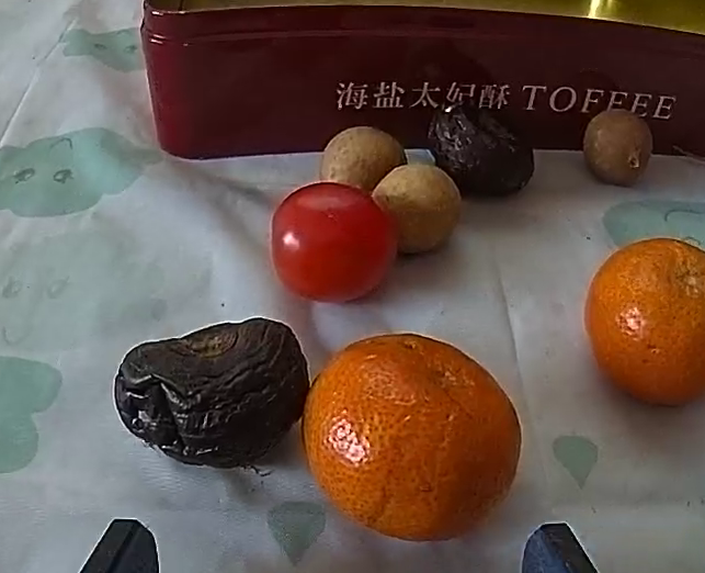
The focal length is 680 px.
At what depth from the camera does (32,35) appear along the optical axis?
0.28 m

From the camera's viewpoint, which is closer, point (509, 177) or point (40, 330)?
point (40, 330)

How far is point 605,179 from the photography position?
21.3 centimetres

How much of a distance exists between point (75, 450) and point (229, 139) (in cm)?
11.3

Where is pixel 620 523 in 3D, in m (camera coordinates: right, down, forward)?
(0.059, 0.051, 0.134)

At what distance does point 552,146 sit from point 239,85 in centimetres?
10.9

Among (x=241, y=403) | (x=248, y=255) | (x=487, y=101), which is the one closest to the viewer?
(x=241, y=403)

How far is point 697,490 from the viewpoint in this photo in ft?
0.46

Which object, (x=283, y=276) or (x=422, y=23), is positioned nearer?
(x=283, y=276)

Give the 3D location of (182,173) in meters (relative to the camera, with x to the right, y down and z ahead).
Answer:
(-0.053, -0.036, 0.207)

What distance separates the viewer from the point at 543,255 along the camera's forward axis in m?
0.19

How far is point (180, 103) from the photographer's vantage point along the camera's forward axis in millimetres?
201

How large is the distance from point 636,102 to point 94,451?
20.2 centimetres

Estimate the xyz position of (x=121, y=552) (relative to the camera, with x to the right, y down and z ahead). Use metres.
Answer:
(-0.037, 0.041, 0.096)

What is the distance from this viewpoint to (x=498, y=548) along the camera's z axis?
129 mm

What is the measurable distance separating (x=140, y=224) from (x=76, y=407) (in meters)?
0.06

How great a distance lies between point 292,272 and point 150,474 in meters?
0.06

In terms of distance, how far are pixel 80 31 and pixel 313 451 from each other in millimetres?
253

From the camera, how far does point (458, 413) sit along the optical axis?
0.11m

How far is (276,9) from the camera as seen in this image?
0.600 feet

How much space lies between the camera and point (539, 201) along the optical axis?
0.21 m

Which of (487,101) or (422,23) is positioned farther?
(487,101)

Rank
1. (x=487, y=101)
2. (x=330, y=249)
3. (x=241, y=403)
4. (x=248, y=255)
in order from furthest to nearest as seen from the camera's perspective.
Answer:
(x=487, y=101)
(x=248, y=255)
(x=330, y=249)
(x=241, y=403)
